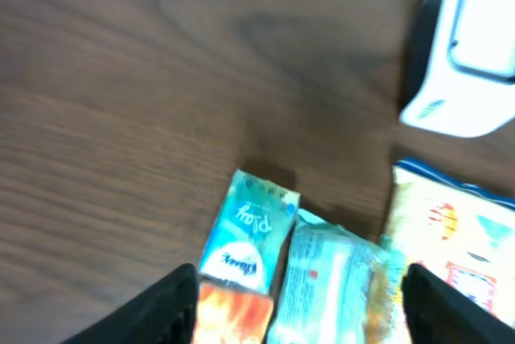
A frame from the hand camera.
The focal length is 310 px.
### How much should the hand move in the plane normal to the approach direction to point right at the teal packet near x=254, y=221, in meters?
0.030 meters left / 0.053 meters down

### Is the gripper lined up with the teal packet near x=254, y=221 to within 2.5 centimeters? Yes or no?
No

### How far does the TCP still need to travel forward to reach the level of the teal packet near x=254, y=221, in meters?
0.108 meters

